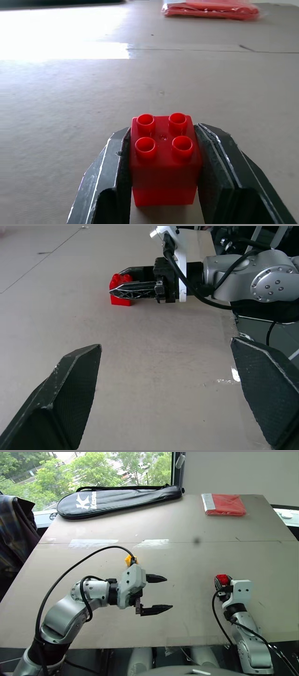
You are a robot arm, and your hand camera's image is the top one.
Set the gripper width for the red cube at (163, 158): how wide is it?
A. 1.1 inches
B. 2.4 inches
A.
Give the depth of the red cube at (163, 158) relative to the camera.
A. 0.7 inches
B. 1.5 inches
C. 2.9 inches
C.
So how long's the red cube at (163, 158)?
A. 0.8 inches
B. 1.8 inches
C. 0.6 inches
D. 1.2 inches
B.
